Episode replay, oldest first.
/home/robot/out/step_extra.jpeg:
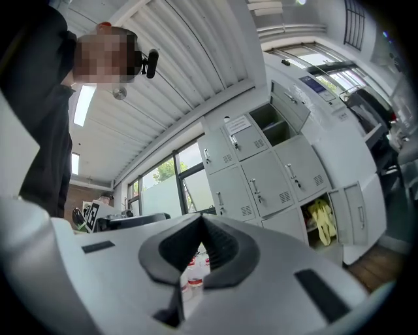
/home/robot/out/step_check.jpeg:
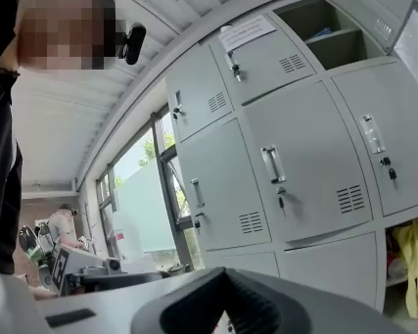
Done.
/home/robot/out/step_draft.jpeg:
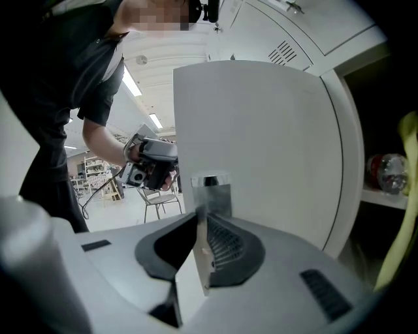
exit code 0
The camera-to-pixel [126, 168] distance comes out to 0.6 feet.
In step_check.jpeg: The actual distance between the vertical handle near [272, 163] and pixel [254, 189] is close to 0.3 feet.
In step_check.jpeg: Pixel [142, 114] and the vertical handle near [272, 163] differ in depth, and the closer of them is the vertical handle near [272, 163].
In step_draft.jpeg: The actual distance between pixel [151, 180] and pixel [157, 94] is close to 10.4 feet.
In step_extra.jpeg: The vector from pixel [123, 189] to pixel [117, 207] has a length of 2.5 feet.
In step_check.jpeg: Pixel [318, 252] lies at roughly 1.0 feet from the camera.
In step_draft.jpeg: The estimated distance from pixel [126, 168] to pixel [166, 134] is 15.9 feet.
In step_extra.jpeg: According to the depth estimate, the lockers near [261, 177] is 2.2 feet from the camera.
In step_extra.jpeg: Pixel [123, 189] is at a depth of 9.5 feet.
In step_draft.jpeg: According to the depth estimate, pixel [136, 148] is 0.6 feet from the camera.
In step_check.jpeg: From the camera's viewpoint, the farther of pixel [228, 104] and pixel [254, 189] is pixel [228, 104].
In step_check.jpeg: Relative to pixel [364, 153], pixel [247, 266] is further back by 0.5 feet.
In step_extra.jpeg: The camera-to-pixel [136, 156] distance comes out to 8.1 feet.
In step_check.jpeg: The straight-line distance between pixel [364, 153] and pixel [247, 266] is 1.6 feet.
